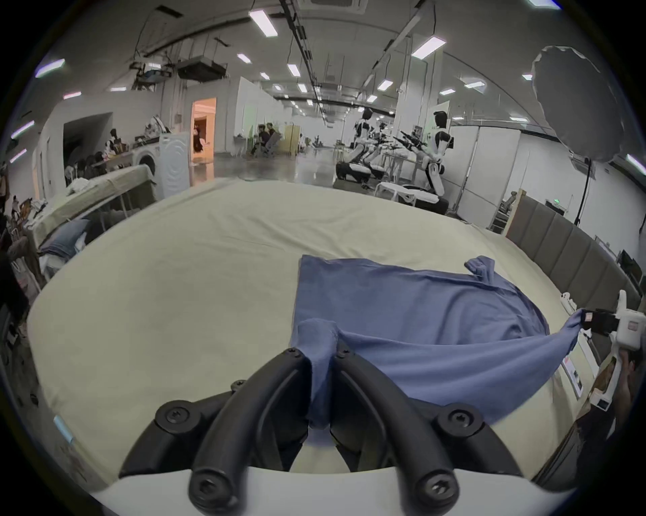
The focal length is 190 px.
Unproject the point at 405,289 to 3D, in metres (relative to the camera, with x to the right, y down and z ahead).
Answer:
(0.151, 0.057, 0.328)

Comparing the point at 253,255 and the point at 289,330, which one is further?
the point at 253,255

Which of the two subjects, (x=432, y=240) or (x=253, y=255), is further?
(x=432, y=240)

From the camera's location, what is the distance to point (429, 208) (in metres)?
2.269

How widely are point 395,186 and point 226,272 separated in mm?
1605

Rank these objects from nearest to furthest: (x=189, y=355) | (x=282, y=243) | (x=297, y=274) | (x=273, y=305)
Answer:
(x=189, y=355) → (x=273, y=305) → (x=297, y=274) → (x=282, y=243)

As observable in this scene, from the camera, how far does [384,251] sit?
0.449m

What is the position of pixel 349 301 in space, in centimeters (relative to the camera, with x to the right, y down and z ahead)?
(4.0, 6.7, 28.9)

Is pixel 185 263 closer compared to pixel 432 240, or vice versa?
pixel 185 263

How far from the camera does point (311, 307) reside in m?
0.271

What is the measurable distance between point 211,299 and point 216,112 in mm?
7860

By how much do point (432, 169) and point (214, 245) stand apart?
2.739m

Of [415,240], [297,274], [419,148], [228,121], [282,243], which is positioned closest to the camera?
[297,274]

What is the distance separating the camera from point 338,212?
0.632 m

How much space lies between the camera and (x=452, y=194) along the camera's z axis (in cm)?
304.3

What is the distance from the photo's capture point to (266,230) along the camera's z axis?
0.452m

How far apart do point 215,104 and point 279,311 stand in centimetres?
802.7

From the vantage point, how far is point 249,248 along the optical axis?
380mm

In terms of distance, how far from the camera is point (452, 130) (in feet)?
9.304

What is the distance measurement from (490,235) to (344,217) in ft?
3.186

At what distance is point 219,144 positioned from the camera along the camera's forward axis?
5497mm

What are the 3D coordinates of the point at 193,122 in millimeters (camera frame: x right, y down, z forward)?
(-4916, -5185, 4898)

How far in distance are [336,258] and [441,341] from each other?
9.66 inches
